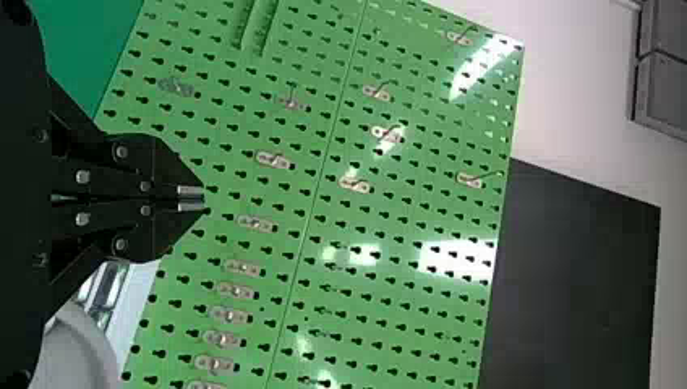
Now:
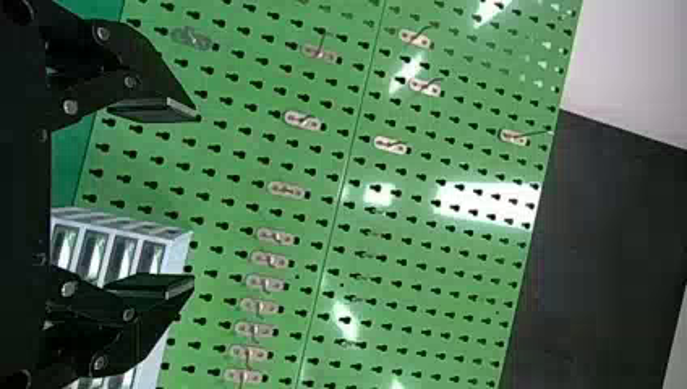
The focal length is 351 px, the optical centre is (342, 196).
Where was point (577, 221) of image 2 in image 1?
[538, 262]
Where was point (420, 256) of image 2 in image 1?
[384, 292]
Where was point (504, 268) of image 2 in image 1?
[468, 305]
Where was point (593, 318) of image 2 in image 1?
[564, 362]
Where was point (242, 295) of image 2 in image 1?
[204, 327]
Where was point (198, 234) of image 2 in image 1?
[166, 263]
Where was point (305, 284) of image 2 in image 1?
[269, 317]
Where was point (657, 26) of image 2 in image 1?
[591, 92]
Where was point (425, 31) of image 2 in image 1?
[385, 87]
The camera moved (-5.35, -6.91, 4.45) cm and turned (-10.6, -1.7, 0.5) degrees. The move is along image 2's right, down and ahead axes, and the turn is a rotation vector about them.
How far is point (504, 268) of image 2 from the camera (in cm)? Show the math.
Same point in image 1: (468, 305)
Lens distortion: small
Corrected for the turn = (468, 305) rotated by (10.6, 1.7, -0.5) degrees = (475, 237)
Shift in y = 237 - 268 = -31 px
Pixels from centre = 237 - 196 = 41 px
Depth = (focal length * move down - pixels from centre * move ahead) / shift = (351 * (-6.91) - 41 * 4.45) / (-31) = (-2425.41 - 182.45) / (-31) = -2607.86 / (-31) = 84.1 cm
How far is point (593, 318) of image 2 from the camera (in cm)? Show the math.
Same point in image 1: (564, 362)
Lens distortion: small
Corrected for the turn = (564, 362) rotated by (10.6, 1.7, -0.5) degrees = (565, 289)
Shift in y = 289 - 318 = -29 px
Pixels from centre = 289 - 196 = 93 px
Depth = (focal length * move down - pixels from centre * move ahead) / shift = (351 * (-6.91) - 93 * 4.45) / (-29) = (-2425.41 - 413.85) / (-29) = -2839.26 / (-29) = 97.9 cm
